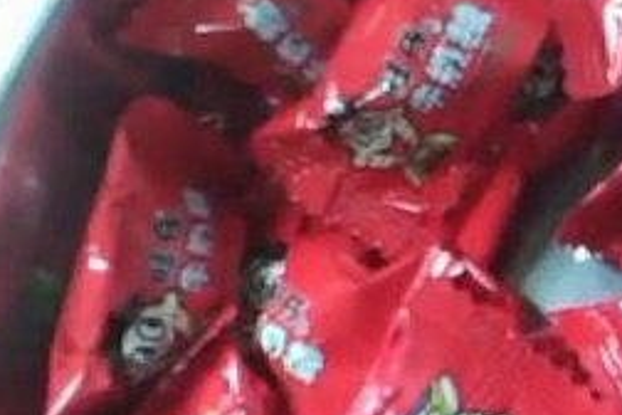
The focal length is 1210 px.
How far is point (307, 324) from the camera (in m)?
0.151
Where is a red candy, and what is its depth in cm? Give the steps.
Pixel: (166, 230)
Endpoints: (75, 276), (210, 317)
Size in pixels = √((210 - 75)² + (317 - 276)²) = 141 px
True size ≈ 1.7 cm
Depth = focal length × true size / size in pixels = 1210 × 1.7 / 141 = 14.6 cm
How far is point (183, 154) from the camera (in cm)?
15.2
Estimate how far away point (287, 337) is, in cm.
15.1
